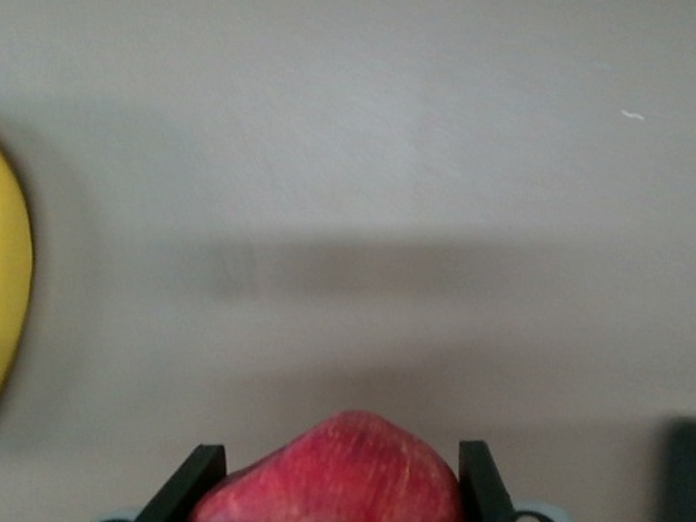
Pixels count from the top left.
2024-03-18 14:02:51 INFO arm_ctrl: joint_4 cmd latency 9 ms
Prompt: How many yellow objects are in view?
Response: There is one yellow object, partly cut off at the left edge.

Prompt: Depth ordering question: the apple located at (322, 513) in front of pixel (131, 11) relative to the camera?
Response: yes

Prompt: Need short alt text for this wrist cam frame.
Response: Red fruit between dark gripper fingers

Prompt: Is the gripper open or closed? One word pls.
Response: Open

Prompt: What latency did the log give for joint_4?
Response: 9 ms

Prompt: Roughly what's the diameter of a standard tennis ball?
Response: A standard tennis ball is about 6.7 cm across.

